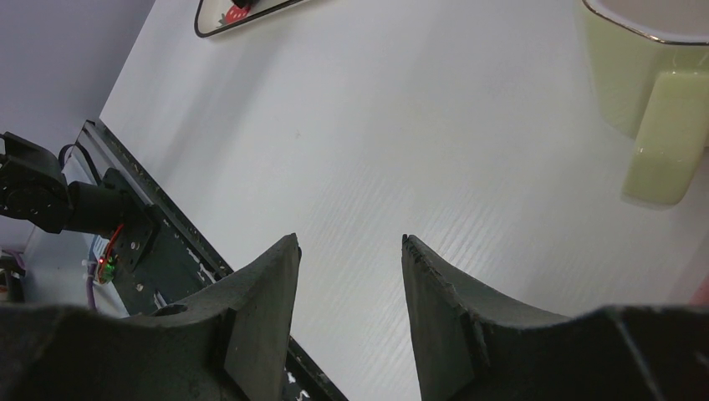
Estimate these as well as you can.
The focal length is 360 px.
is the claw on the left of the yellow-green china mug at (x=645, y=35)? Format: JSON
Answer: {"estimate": true}
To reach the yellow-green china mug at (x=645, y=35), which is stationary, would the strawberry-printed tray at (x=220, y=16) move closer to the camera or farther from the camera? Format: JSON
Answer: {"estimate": "closer"}
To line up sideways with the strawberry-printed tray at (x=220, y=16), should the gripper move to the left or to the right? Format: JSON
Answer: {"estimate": "left"}
